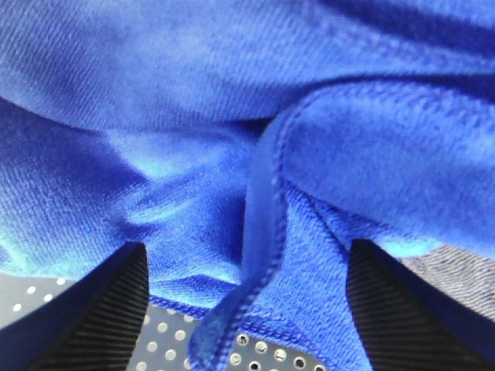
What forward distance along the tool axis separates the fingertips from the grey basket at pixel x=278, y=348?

4.9 centimetres.

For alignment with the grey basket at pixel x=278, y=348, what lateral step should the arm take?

Right: 1.8 centimetres.

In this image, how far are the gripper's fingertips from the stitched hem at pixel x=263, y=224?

2.5 centimetres.

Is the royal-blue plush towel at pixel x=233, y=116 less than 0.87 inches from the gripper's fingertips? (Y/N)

N.

